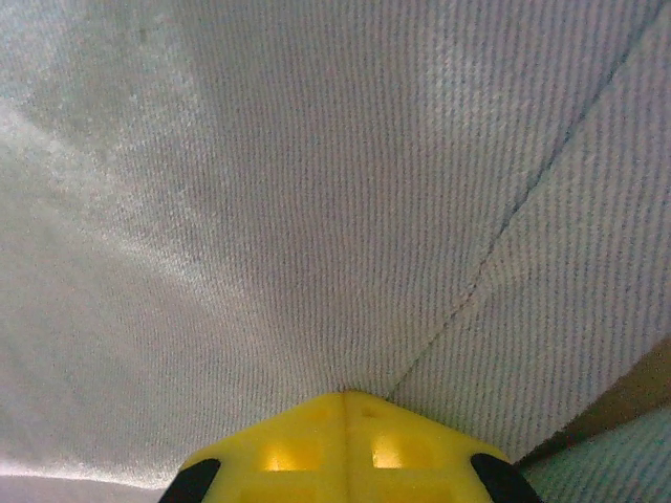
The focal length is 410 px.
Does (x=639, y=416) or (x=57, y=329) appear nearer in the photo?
(x=639, y=416)

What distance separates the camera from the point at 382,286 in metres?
0.079

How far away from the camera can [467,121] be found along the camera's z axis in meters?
0.064

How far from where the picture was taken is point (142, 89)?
88 millimetres

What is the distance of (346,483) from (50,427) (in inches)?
6.10

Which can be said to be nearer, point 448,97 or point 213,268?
point 448,97

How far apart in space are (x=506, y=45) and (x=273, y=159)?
0.045 m

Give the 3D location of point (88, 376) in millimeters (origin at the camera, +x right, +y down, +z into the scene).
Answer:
(-82, 41, 133)

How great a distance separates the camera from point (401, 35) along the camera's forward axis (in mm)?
63

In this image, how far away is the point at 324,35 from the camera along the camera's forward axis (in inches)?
2.68

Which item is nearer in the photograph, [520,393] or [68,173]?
[520,393]

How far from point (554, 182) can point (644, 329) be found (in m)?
0.026

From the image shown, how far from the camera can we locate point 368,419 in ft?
0.250

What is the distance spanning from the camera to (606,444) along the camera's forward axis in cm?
6.8

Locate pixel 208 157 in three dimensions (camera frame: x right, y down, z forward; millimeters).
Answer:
(-28, -20, 86)

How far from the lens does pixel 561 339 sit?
0.219 feet
